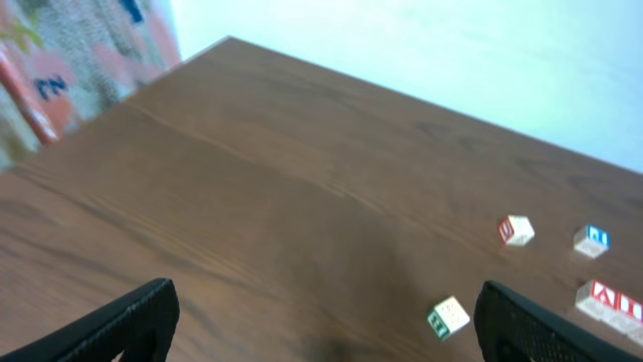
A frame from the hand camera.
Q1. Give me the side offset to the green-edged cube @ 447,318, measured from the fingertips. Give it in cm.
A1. For the fingers to line up with the green-edged cube @ 447,318, the hand should shift 13.6 cm to the right.

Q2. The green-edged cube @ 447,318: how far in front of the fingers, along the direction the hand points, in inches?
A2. Depth-wise, along the approach, the green-edged cube @ 447,318 lies in front of the fingers by 7.2 in.

